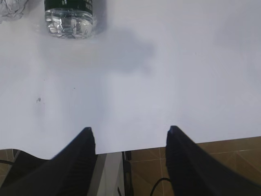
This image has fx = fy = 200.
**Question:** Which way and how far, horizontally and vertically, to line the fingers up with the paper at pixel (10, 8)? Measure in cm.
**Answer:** 15.2 cm left, then 6.2 cm up

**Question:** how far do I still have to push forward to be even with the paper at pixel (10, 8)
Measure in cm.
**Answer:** 18.9 cm

